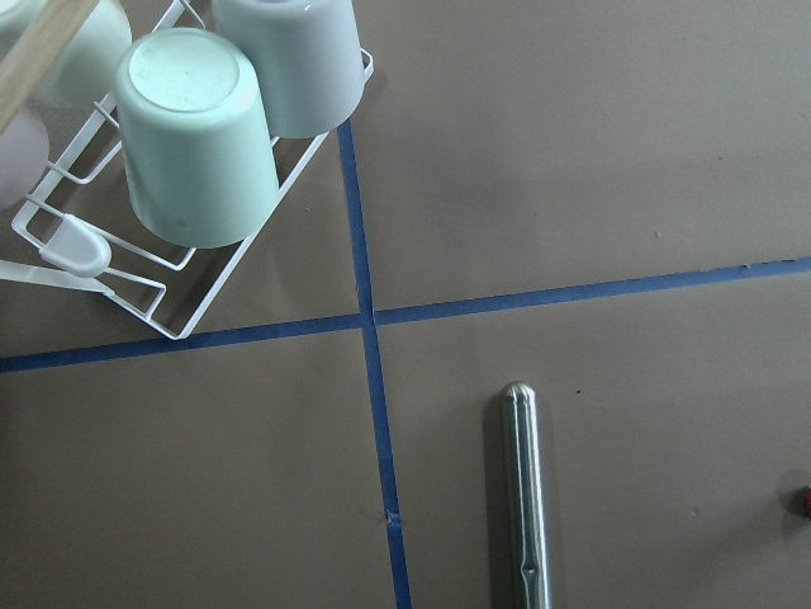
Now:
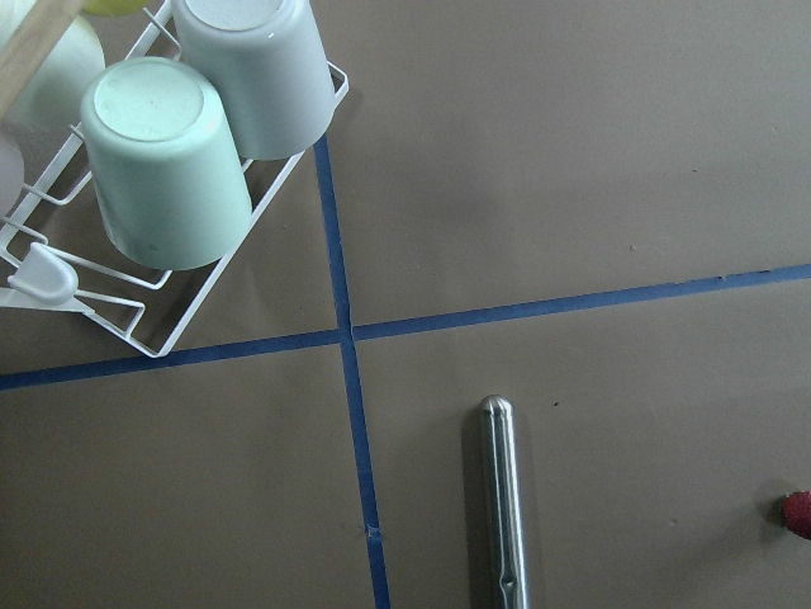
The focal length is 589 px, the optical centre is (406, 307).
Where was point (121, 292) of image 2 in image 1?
[143, 271]
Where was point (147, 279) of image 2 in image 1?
[170, 259]
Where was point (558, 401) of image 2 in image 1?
[580, 389]
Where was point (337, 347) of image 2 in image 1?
[359, 331]
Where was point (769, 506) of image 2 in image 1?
[791, 497]
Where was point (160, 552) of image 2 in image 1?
[178, 536]
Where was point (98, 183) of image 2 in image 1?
[128, 155]
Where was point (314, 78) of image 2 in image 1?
[347, 53]
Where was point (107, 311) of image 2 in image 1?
[127, 292]
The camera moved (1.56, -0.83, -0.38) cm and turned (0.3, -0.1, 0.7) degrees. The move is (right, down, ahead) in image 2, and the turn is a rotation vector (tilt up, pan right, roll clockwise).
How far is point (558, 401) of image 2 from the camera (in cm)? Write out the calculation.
In image 1: (580, 389)
Lens distortion: small
Without the rotation = (580, 389) rotated by (-0.3, 0.1, -0.7) degrees = (582, 390)
Disparity in x = 582 - 558 = 24 px
Pixels from centre = 582 - 406 = 176 px
Depth = (focal length * move right - pixels from centre * move ahead) / disparity = (589 * 1.56 - 176 * (-0.38)) / 24 = (918.84 - (-66.88)) / 24 = 985.72 / 24 = 41.1 cm
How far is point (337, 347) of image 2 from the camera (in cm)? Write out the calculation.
In image 1: (359, 331)
Lens distortion: small
Without the rotation = (359, 331) rotated by (-0.3, 0.1, -0.7) degrees = (360, 335)
Disparity in x = 360 - 337 = 23 px
Pixels from centre = 360 - 406 = -46 px
Depth = (focal length * move right - pixels from centre * move ahead) / disparity = (589 * 1.56 - (-46) * (-0.38)) / 23 = (918.84 - 17.48) / 23 = 901.36 / 23 = 39.2 cm
